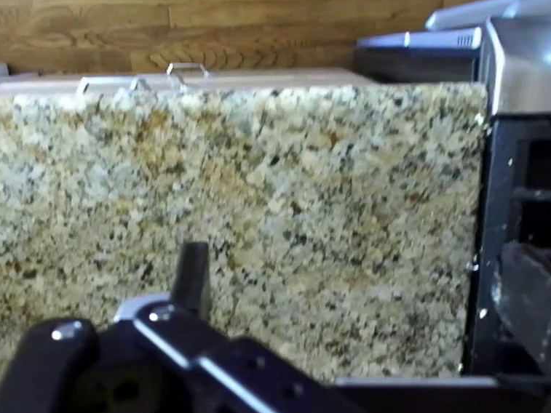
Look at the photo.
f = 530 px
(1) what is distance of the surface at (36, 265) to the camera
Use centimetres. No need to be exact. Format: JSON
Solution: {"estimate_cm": 55}
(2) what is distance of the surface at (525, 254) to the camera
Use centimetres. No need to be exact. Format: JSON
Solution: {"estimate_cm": 15}
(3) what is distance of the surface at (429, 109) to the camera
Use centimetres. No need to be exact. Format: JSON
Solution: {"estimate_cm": 52}
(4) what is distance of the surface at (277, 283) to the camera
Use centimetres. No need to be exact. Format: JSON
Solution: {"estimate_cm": 56}
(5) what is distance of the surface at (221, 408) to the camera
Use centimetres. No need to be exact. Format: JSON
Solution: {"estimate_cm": 9}
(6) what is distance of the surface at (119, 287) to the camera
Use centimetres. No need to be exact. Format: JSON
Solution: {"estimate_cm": 55}
